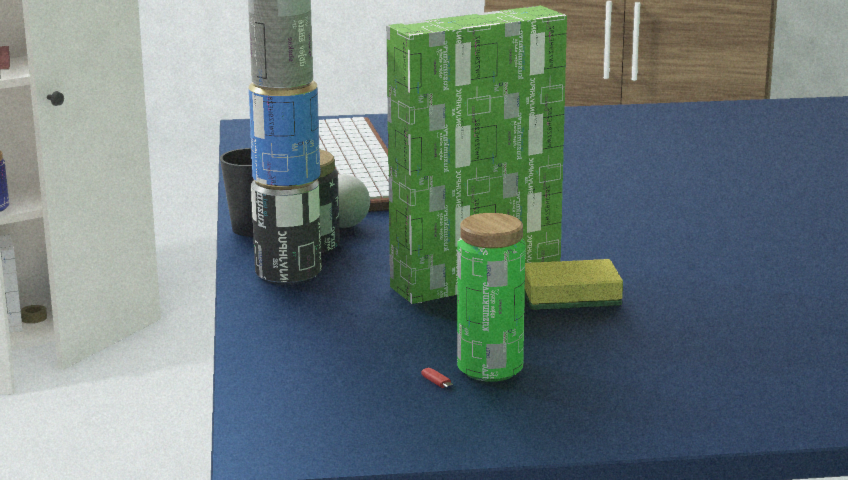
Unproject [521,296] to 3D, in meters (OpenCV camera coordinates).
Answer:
(0.092, 0.053, 1.519)

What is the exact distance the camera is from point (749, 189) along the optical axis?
2052mm

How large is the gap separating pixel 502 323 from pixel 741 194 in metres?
0.63

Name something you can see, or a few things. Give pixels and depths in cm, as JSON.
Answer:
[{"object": "can", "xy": [286, 233], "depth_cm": 174.1}, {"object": "box", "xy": [472, 138], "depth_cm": 168.1}]

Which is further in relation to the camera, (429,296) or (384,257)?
(384,257)

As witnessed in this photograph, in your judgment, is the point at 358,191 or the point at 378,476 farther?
the point at 358,191

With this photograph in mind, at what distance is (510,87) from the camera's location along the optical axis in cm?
168.3

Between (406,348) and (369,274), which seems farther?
(369,274)

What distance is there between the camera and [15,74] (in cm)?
309.0

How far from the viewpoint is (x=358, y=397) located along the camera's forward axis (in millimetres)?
1509

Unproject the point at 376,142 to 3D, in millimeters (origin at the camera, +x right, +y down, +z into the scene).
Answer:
(-65, -133, 2191)

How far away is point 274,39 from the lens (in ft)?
5.47

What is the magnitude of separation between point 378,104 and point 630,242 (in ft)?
8.32

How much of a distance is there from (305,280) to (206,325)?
1.61 meters

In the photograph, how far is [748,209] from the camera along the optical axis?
1.98 m

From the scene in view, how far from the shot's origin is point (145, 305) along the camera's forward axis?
331.9cm

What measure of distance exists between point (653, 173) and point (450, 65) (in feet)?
1.82

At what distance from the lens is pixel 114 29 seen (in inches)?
121.47
